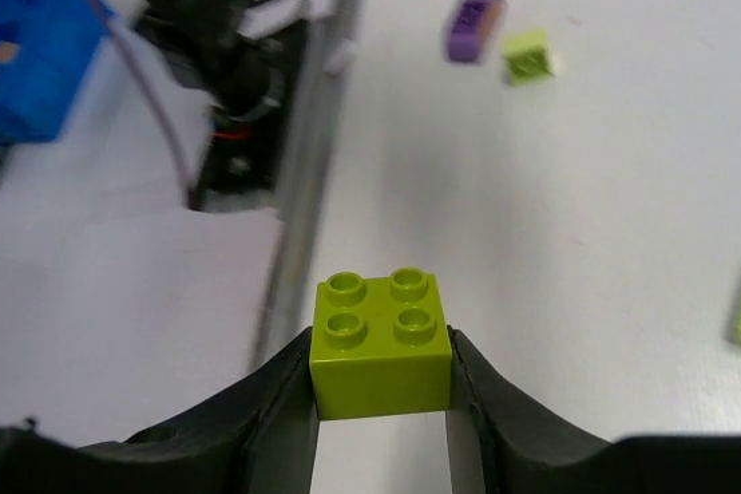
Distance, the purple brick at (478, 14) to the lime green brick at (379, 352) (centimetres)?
Approx. 41.3 centimetres

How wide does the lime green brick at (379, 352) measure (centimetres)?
Approx. 3.2 centimetres

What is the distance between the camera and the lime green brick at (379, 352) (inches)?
Approx. 4.7 inches

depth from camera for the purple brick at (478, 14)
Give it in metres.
Approx. 0.444 metres

